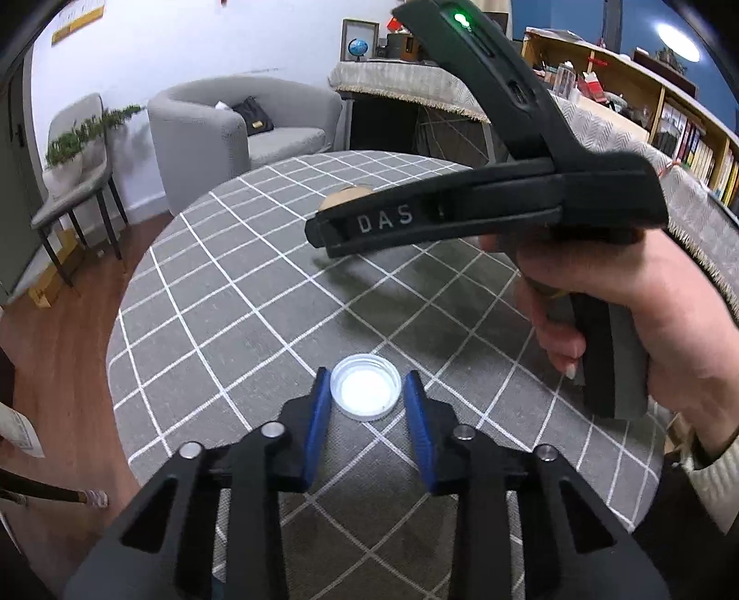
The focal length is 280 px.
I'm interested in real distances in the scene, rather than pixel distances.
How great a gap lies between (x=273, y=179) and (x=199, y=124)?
1.945ft

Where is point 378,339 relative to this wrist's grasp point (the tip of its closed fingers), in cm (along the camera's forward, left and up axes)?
(1.7, -0.6, 1.7)

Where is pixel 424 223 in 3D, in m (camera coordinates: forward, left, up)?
(0.082, -0.017, 0.025)

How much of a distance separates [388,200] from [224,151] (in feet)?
2.53

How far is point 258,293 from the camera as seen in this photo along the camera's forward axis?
6.41 inches

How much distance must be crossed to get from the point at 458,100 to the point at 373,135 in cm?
71.8

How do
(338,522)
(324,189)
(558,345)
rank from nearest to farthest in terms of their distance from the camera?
(338,522) → (558,345) → (324,189)

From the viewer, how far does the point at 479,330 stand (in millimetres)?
158

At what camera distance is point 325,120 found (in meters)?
1.02

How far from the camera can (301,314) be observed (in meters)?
0.15

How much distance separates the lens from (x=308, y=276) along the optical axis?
176 mm

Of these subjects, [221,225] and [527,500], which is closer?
[527,500]

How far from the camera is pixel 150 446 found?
0.299 ft

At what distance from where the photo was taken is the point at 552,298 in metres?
0.11

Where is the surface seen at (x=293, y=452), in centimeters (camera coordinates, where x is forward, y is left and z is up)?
(7.1, 2.1, -4.2)

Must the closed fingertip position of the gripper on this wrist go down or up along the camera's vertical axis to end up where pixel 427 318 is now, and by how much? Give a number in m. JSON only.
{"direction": "up", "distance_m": 0.028}

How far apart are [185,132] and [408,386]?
92.8 centimetres

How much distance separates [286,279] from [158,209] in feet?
5.13

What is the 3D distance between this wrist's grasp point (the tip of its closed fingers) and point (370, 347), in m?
0.02

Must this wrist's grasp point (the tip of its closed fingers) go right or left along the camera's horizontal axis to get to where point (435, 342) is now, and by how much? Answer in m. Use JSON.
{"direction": "right", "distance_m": 0.037}

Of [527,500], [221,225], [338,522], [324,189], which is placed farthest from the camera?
[324,189]

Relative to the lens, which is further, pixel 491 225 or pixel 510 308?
pixel 510 308

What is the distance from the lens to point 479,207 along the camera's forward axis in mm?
70

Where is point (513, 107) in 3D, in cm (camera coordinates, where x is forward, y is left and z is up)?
(6.0, -4.3, 5.9)

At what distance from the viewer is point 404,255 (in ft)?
0.66

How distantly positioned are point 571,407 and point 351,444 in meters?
0.12

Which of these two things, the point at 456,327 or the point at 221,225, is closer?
the point at 456,327
